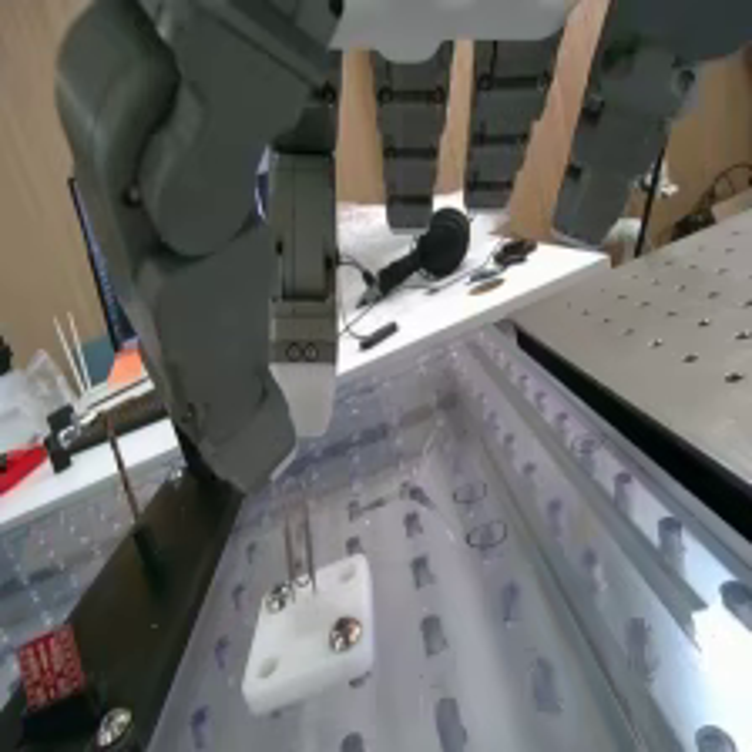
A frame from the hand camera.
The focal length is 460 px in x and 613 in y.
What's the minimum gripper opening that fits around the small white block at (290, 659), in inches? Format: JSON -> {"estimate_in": 1.1}
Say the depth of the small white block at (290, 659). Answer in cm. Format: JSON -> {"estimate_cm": 13.7}
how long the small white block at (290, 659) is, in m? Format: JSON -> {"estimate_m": 0.039}
